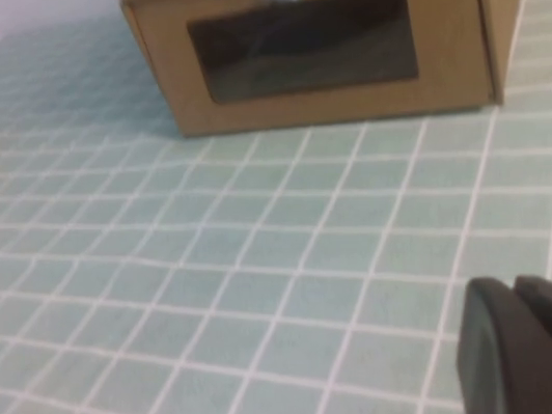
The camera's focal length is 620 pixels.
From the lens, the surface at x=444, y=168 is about 39.1 centimetres away.
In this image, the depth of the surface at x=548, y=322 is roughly 9.7 centimetres.
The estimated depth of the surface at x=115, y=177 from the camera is 49.9 centimetres.
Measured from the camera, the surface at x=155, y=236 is 42.0 centimetres away.
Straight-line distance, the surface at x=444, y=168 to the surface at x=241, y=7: 16.5 centimetres.
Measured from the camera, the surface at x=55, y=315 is 38.3 centimetres away.
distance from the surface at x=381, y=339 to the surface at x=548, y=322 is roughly 21.1 centimetres
